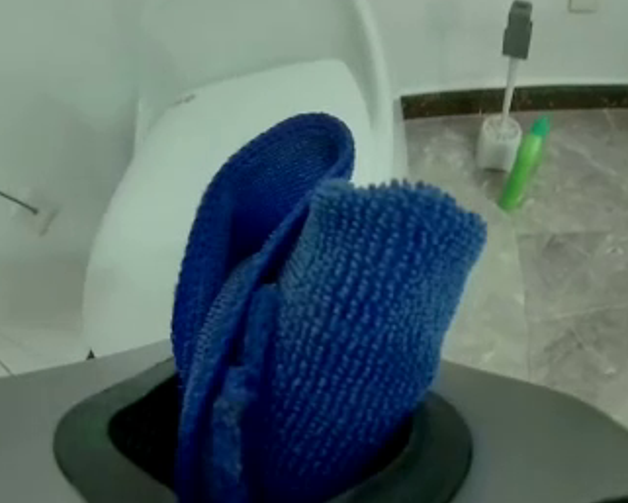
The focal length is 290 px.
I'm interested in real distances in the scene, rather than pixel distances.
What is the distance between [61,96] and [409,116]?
989 millimetres

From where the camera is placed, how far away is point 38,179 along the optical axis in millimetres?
522

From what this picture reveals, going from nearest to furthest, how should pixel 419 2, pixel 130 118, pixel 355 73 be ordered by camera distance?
pixel 355 73 → pixel 419 2 → pixel 130 118

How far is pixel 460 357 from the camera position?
0.566 meters

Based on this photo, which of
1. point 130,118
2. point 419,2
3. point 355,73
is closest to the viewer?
point 355,73

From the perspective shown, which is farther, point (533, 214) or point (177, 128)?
point (533, 214)

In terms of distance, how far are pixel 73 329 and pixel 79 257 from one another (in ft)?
0.680

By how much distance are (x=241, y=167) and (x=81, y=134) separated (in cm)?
84.9

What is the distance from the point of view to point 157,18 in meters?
0.338

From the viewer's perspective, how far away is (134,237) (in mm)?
323

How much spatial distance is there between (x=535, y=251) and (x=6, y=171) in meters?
1.215

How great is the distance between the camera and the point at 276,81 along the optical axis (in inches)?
13.69

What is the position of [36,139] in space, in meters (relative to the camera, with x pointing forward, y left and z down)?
(0.492, 0.668, -0.243)

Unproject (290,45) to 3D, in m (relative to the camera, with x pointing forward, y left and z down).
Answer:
(0.362, 0.027, -0.296)

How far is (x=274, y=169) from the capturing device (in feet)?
0.278

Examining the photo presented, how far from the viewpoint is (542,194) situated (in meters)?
0.648

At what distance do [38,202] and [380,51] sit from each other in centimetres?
80.3

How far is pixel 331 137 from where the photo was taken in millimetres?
82

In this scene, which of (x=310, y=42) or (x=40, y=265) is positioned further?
(x=40, y=265)

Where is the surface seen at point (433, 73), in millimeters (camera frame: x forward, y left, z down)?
(694, -340, -465)

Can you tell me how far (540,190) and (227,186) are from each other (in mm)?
832

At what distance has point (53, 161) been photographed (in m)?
0.550

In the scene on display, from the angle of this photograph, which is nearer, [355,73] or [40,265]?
[355,73]
